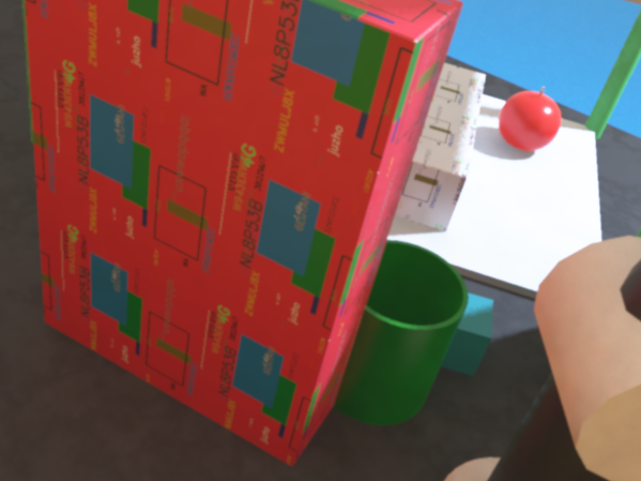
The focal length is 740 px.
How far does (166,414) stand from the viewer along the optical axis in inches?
17.30

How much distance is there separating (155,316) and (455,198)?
11.11 inches

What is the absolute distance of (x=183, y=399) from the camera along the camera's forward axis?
445 mm

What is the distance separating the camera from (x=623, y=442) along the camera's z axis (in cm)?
27.8

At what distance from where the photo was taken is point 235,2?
28.9cm

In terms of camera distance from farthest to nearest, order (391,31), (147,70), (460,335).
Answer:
(460,335) > (147,70) > (391,31)

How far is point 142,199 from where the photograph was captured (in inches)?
14.63

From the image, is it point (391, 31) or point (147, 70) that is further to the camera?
point (147, 70)

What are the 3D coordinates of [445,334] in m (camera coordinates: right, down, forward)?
(0.071, 0.054, 0.423)

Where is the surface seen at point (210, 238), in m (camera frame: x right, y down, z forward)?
(-0.054, -0.001, 0.363)

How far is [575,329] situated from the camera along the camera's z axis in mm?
292

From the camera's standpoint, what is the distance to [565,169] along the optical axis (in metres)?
0.74

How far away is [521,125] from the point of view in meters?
0.72

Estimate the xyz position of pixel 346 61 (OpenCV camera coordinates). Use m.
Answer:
(0.010, -0.067, 0.280)

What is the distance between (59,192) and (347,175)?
0.18 metres

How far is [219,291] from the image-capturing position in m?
0.38

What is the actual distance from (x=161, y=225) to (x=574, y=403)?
8.33 inches

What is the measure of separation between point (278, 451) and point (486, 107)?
1.673ft

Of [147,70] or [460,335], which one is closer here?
[147,70]

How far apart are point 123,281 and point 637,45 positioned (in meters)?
0.59

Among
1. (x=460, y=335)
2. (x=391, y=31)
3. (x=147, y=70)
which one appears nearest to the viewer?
(x=391, y=31)

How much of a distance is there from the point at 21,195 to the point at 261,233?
0.30m

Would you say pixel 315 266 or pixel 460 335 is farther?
pixel 460 335
